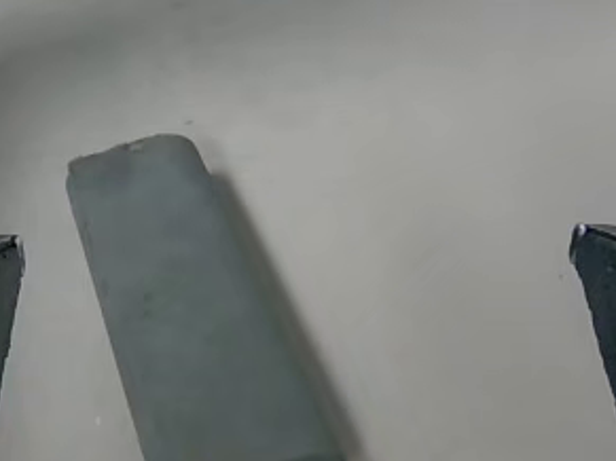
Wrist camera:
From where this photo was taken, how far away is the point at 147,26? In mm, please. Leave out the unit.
387
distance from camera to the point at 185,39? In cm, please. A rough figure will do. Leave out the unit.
38
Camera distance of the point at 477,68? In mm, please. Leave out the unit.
367
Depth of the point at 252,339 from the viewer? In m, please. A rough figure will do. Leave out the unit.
0.27
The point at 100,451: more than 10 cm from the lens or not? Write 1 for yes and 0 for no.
1
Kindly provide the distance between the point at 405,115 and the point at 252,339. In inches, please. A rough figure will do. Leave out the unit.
5
